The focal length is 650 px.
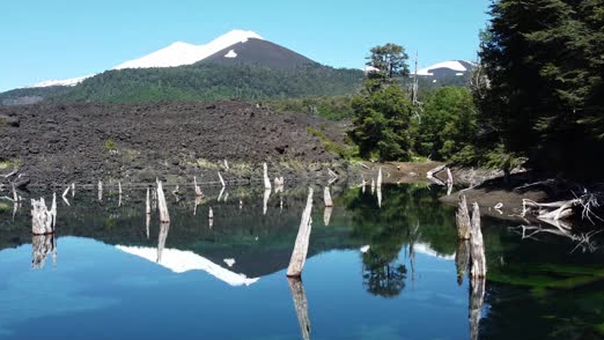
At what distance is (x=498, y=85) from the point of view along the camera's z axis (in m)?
48.2

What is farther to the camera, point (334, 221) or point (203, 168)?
point (203, 168)

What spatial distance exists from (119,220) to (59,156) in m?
36.3

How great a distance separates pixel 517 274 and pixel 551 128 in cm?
1947

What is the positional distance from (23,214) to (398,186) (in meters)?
41.8

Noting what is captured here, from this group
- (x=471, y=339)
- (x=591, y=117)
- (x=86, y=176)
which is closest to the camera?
(x=471, y=339)

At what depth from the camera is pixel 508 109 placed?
46513 mm

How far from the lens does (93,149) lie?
3076 inches

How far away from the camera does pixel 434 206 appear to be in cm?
4980

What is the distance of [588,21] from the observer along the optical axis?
1450 inches

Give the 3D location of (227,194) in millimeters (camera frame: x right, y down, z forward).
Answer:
(-7210, 2405, 62625)

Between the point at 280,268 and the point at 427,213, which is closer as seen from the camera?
the point at 280,268

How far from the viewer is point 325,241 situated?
3416cm

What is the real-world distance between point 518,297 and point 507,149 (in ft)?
91.1

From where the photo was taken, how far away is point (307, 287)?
23.3 m

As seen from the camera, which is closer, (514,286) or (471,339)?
(471,339)

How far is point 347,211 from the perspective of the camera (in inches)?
1895

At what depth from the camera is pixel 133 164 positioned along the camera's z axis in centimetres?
7498

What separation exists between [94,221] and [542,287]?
1187 inches

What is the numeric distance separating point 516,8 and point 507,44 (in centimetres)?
341

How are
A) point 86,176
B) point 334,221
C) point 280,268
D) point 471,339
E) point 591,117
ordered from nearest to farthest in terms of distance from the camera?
point 471,339 → point 280,268 → point 591,117 → point 334,221 → point 86,176

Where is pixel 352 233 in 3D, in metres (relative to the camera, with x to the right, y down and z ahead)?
(2.87, 3.60, 37.11)

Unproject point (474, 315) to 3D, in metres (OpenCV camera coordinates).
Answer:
(4.97, 4.17, 18.77)
